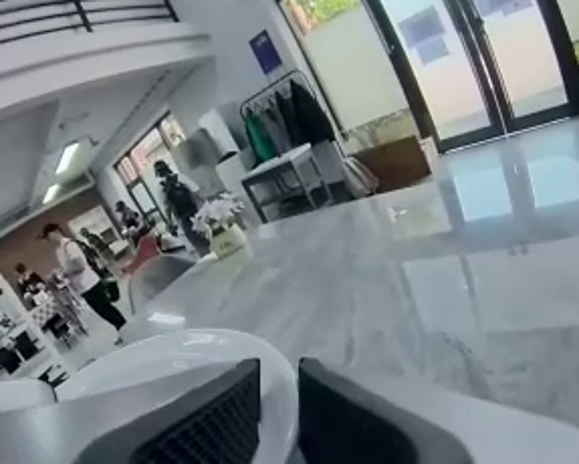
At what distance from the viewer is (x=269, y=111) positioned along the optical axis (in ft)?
10.872

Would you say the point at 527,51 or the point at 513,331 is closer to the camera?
the point at 513,331

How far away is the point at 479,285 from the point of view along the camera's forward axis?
37.4 centimetres

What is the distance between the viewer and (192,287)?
0.901m

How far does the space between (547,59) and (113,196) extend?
7.217 meters

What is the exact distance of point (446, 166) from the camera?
276.1cm

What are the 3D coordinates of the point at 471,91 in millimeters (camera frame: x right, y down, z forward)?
(1848, -1395, 2636)

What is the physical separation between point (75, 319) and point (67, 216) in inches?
90.09

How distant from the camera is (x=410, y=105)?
2.991 meters

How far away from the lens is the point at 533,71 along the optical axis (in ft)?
7.278

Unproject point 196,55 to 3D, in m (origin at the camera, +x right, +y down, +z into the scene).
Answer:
(-1.144, -2.163, 3.302)

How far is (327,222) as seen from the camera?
0.861 metres

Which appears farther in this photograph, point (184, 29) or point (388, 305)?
point (184, 29)

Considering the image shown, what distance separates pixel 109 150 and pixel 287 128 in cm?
406.5

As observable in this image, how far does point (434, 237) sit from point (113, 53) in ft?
10.943

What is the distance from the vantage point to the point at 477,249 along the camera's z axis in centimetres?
43.9

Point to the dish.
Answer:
(146, 366)

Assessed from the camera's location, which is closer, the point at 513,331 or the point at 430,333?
the point at 513,331
